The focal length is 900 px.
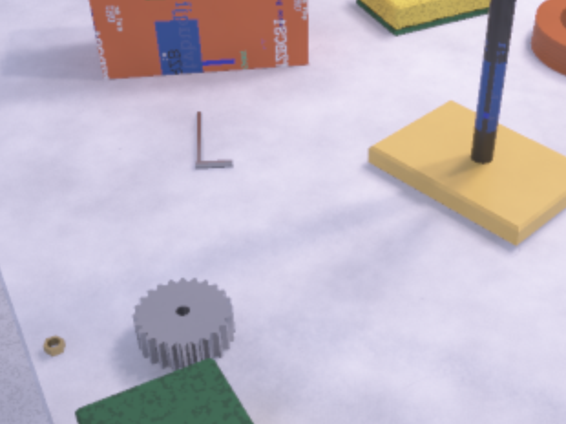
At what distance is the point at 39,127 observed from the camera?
65.0 cm

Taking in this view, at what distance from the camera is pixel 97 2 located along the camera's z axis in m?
0.661

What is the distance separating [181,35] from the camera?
26.90 inches

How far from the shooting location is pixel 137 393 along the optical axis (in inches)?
16.05

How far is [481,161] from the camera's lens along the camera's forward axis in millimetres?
575

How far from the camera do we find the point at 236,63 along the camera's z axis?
27.63 inches

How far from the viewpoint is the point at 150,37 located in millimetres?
681

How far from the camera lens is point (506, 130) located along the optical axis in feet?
1.988
